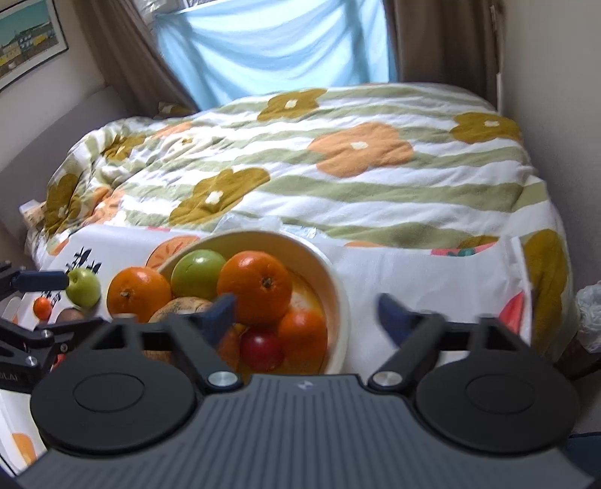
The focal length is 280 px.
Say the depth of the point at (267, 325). 195 millimetres
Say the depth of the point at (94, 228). 430 millimetres
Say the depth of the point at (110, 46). 1146 millimetres
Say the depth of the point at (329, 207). 590 millimetres
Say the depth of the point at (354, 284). 236 millimetres
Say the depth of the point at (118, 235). 385 millimetres
